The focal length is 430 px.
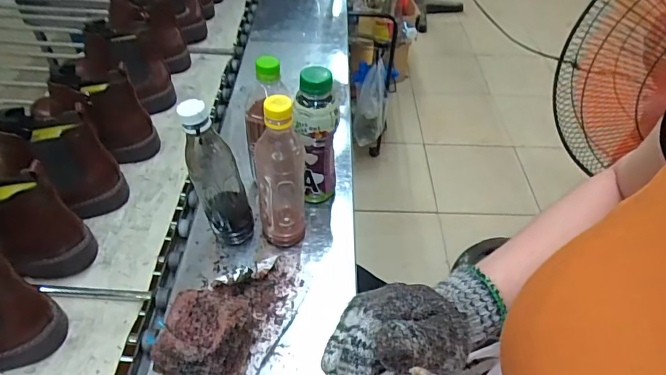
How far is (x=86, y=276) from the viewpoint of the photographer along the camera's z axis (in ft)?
1.906

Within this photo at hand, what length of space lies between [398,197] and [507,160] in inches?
19.89

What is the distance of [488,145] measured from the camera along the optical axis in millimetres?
1859

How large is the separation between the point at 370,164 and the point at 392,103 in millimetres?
272

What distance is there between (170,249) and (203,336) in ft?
0.718

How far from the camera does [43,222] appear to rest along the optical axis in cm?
52.5

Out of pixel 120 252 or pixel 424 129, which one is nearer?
pixel 120 252

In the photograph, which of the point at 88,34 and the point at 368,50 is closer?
the point at 88,34

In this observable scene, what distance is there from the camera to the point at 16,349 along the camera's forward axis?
471 mm

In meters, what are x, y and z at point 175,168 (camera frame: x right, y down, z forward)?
(-0.259, -0.032, 0.714)

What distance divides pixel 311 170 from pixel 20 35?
3.220ft

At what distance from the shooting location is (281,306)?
0.520 m

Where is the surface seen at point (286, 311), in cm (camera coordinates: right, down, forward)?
(-5.6, 14.8, 51.5)

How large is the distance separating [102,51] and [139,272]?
380 millimetres

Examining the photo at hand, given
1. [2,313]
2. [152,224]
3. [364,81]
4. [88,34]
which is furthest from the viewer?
[364,81]

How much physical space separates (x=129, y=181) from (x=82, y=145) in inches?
4.76

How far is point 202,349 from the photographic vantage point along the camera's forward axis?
0.403m

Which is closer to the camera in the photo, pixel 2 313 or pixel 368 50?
pixel 2 313

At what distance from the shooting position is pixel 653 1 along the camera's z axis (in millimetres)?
681

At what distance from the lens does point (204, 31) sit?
1026 mm

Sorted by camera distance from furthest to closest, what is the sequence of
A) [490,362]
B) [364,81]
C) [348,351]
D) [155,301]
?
[364,81]
[155,301]
[490,362]
[348,351]

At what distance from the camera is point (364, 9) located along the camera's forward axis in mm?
1416

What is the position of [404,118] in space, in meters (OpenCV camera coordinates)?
(0.281, -0.270, 1.700)
